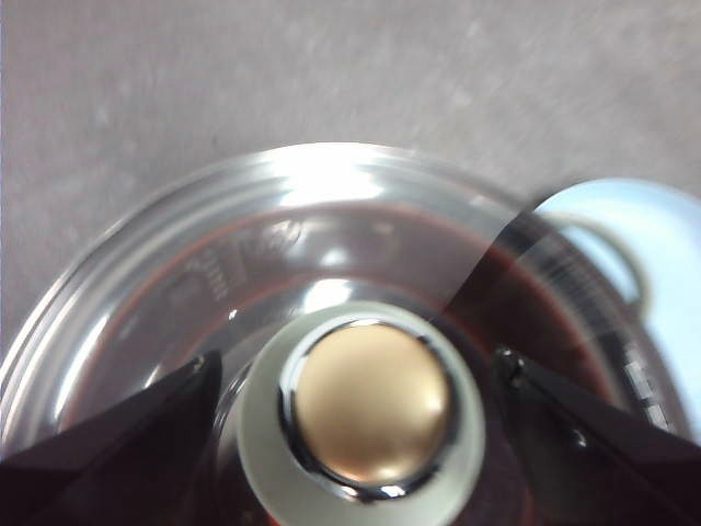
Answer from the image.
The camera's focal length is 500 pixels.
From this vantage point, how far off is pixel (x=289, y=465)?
13.4 cm.
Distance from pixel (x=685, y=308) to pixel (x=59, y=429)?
39.2 cm.
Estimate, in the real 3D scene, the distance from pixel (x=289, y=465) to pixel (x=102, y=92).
37.8 cm.
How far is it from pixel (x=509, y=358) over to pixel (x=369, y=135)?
31.5 cm.
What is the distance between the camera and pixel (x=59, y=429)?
18.3 cm.
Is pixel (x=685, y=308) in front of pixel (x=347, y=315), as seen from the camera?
No.
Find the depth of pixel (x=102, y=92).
40.1 cm.
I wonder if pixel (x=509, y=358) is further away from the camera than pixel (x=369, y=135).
No.
